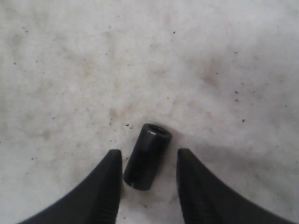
Say how far the counter @ 210,56 is from the loose sleeve @ 147,164. A rough figure will do. Answer: 70 mm.
How much is the width of the loose sleeve @ 147,164? A rough figure will do. Answer: 18 mm.
What's the overall length of the loose sleeve @ 147,164? A rough figure will do. Answer: 37 mm.
